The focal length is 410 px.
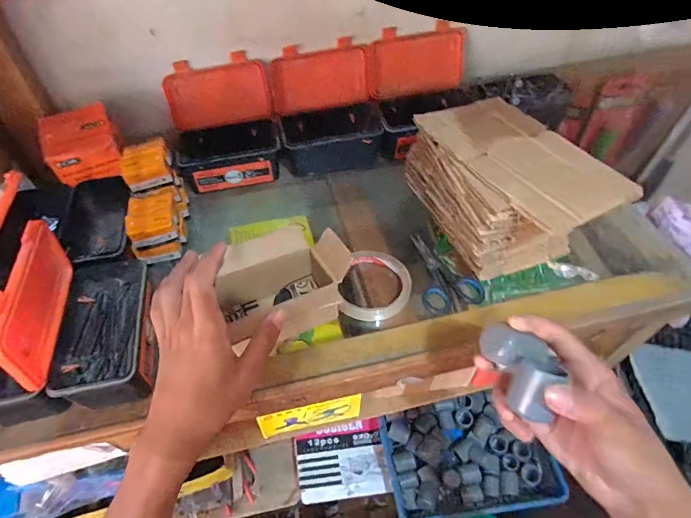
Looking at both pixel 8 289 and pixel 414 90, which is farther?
pixel 414 90

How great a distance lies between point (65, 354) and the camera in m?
0.367

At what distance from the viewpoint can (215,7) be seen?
503 millimetres

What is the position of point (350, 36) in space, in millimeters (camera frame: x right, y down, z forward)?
(5, -322, 587)

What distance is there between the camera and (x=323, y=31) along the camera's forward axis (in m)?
0.579

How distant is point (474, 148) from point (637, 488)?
325mm

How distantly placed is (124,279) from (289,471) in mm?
578

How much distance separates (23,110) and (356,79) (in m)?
0.461

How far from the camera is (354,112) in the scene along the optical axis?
0.620m

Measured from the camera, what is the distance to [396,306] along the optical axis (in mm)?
465

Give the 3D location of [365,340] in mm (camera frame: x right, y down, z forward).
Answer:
(20, 88, 438)

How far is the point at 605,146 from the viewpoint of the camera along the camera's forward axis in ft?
2.559

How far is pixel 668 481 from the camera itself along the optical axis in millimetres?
302

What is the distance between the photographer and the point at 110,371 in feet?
1.207

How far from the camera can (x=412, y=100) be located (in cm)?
63.6

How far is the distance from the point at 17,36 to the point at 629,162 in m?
1.049

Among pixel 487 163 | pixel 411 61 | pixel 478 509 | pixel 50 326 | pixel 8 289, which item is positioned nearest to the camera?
pixel 8 289

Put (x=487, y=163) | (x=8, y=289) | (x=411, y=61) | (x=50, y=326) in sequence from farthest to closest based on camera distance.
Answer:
(x=411, y=61)
(x=487, y=163)
(x=50, y=326)
(x=8, y=289)

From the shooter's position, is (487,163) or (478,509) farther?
(478,509)

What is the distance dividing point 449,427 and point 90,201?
0.744 meters

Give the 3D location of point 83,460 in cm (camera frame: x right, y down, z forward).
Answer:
(-28.4, 21.8, 41.6)

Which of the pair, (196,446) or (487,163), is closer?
(196,446)

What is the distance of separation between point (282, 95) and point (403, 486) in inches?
27.58
